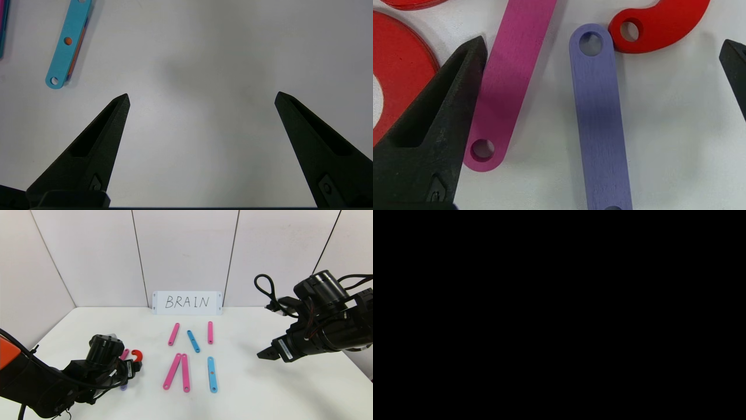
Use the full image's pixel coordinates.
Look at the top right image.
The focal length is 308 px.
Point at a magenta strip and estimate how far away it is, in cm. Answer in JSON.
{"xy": [528, 13], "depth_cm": 12.0}
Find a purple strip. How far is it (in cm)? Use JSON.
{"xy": [599, 122], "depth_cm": 12.4}
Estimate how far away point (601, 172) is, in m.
0.124
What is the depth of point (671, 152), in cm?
13.5
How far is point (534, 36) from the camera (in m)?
0.121
